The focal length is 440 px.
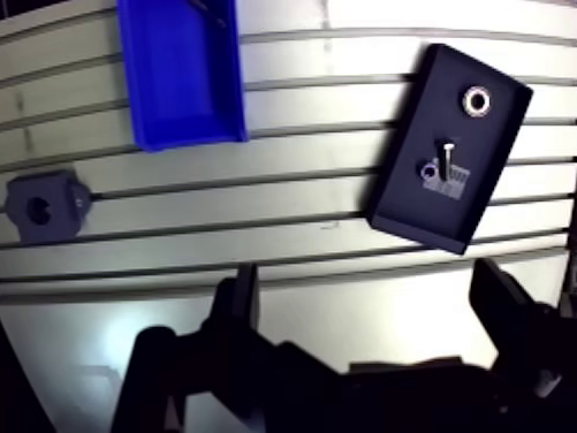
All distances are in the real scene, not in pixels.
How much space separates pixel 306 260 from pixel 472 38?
1.045 feet

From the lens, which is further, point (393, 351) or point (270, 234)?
point (393, 351)

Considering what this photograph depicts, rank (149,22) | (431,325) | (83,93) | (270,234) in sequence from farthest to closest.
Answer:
(431,325)
(270,234)
(83,93)
(149,22)

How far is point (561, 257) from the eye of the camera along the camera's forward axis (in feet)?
1.706

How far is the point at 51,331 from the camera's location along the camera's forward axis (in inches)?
20.51

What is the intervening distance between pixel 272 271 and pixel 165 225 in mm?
135

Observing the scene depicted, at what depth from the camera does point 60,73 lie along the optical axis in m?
0.417

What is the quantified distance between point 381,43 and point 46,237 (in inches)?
16.90

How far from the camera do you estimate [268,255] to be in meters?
0.508

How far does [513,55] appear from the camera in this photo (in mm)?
433

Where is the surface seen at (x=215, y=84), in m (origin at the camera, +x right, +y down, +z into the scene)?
(-0.073, -0.134, 0.431)

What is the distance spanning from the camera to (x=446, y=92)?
44.2 cm

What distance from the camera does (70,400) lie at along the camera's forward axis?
0.571 meters

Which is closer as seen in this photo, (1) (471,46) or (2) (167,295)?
(1) (471,46)

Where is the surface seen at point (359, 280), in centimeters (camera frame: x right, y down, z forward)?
(8.5, 7.6, 51.7)

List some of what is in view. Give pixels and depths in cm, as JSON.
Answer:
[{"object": "counter", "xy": [263, 232], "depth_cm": 49.6}, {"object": "housing", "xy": [42, 209], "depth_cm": 46.3}, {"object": "bearing", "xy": [479, 100], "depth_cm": 44.1}]

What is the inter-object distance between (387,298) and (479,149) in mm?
211

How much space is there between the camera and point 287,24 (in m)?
0.414
